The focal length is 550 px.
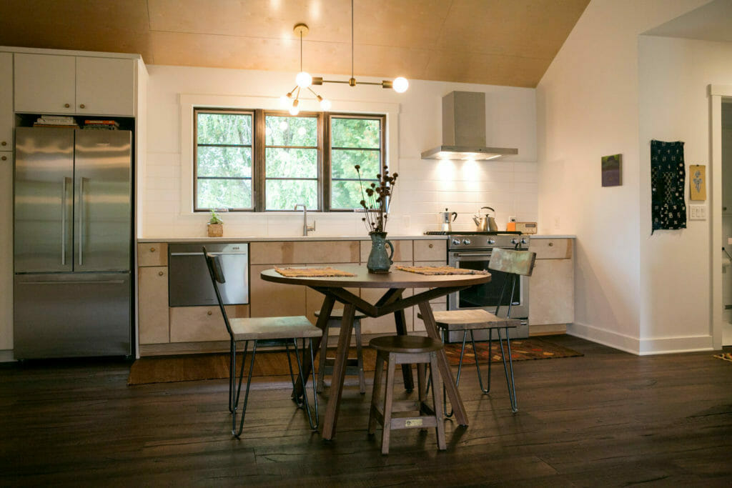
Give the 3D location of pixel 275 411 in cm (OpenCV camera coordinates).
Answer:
(-48, 90, 295)

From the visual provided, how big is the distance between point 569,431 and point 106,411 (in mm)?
2383

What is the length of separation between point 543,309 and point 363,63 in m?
2.82

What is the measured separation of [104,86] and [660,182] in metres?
4.39

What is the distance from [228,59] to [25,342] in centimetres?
283

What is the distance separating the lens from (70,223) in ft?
13.6

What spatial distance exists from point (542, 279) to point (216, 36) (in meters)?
3.57

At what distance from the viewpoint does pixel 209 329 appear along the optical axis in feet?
14.4

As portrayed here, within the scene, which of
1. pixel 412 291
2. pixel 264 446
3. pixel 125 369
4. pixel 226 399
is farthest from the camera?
pixel 412 291

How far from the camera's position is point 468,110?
5344 millimetres

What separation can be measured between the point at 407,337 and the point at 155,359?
2436mm

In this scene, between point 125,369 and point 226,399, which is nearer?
point 226,399

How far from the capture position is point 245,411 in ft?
9.20

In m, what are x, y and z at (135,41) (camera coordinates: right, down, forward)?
(-1.92, -1.69, 4.62)

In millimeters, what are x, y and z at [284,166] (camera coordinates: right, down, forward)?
(-761, -724, 5195)

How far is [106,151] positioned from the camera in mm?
4234

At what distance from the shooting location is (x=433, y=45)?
5.10 meters

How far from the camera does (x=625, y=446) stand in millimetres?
2451

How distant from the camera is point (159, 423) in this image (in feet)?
9.09

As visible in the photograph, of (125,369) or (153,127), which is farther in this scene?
(153,127)

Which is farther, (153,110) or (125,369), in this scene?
(153,110)

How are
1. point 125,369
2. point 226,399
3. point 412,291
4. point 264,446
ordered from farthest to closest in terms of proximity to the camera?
point 412,291 → point 125,369 → point 226,399 → point 264,446

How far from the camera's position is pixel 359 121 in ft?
17.7
